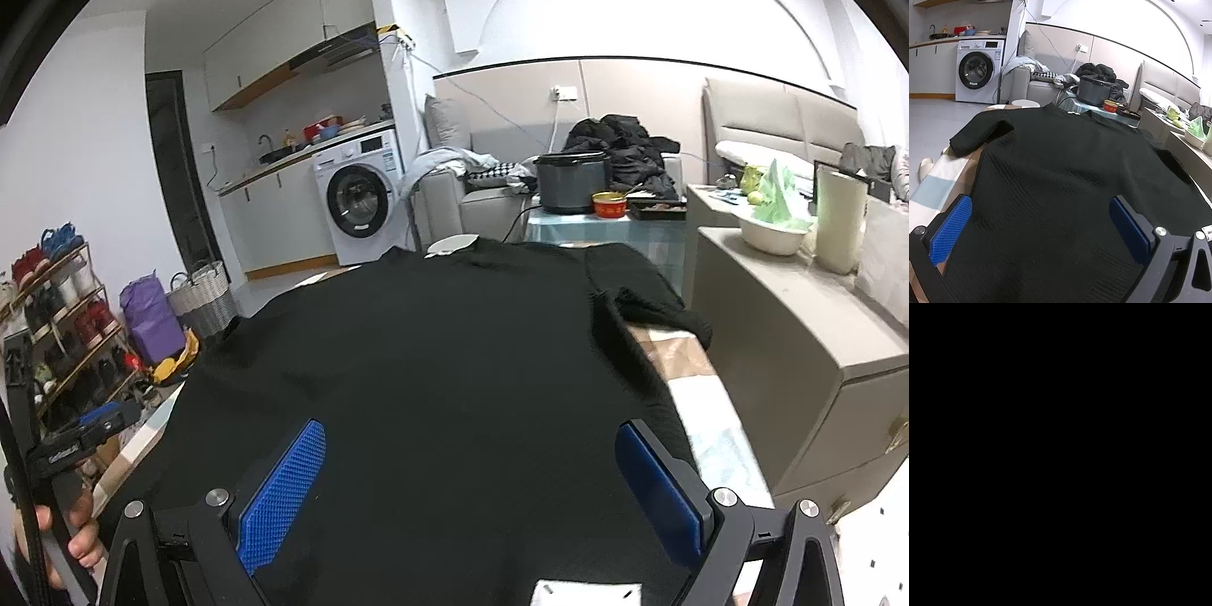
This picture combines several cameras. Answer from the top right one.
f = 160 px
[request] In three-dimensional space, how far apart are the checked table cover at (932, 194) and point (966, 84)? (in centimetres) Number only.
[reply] 230.4
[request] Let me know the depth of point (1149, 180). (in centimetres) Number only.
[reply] 34.9
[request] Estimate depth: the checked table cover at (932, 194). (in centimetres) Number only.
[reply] 21.0
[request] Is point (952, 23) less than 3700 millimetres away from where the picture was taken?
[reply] yep
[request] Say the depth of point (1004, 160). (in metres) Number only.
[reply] 0.288
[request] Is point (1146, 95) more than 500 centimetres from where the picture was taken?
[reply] nope
